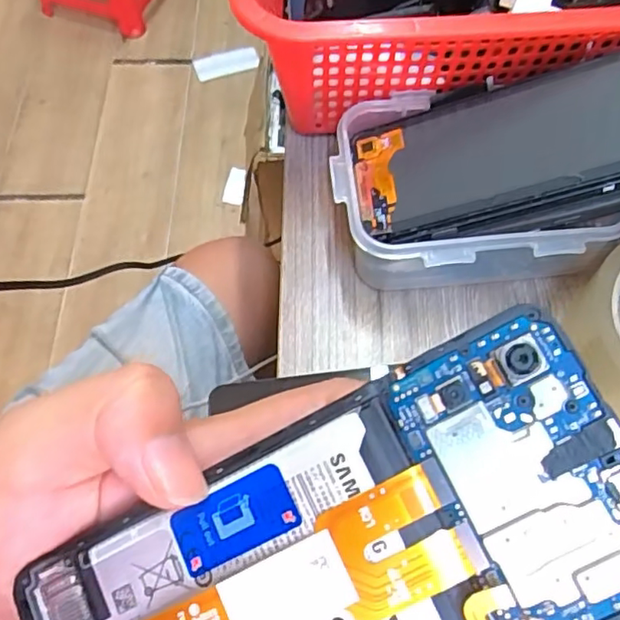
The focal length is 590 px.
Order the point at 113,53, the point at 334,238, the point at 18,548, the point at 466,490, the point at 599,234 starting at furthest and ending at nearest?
the point at 113,53
the point at 334,238
the point at 599,234
the point at 18,548
the point at 466,490

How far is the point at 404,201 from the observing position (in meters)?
0.284

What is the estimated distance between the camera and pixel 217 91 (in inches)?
54.88

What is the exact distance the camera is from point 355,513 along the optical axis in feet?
0.480

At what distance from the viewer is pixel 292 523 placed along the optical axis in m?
0.151

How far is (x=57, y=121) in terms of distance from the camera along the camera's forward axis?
1.382 m

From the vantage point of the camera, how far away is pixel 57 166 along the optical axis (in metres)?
1.330

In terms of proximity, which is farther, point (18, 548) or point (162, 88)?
point (162, 88)

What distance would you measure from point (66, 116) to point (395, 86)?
131.6 cm

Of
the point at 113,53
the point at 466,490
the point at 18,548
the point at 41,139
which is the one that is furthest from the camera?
the point at 113,53

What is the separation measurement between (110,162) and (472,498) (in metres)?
1.339

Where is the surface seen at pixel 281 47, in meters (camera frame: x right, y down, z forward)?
(-0.013, -0.125, 0.287)

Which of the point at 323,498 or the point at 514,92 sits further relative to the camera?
the point at 514,92

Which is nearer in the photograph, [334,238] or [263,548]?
[263,548]

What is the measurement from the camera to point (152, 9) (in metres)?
1.579

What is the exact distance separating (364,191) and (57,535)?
20.1 cm

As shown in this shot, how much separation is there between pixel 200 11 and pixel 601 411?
159.5 cm

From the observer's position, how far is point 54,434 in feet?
0.522

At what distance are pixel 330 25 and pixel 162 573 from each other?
0.770 feet

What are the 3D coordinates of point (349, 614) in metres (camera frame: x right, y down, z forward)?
(0.010, 0.074, 0.143)

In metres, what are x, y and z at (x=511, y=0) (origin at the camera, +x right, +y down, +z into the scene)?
(0.095, -0.145, 0.275)

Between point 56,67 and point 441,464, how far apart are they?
1.645 meters

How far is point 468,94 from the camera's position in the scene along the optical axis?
30.2 cm
